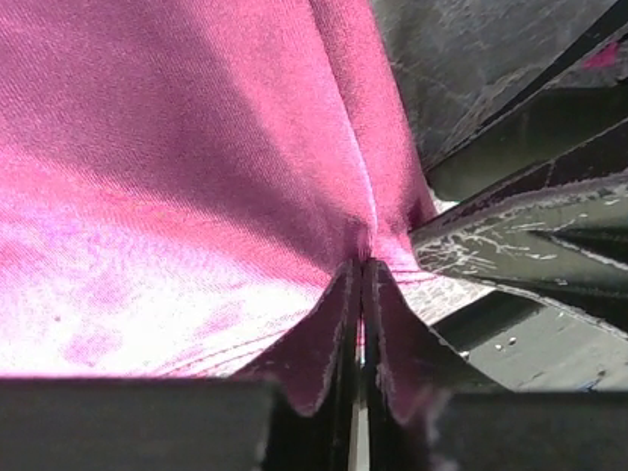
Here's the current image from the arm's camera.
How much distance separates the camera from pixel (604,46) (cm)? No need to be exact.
11 cm
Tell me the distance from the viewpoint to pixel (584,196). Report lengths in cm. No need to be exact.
10 cm
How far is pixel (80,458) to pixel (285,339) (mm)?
65 mm
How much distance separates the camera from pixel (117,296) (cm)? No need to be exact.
15 cm
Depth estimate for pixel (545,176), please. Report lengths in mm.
105 mm
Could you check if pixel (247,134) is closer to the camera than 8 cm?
nope
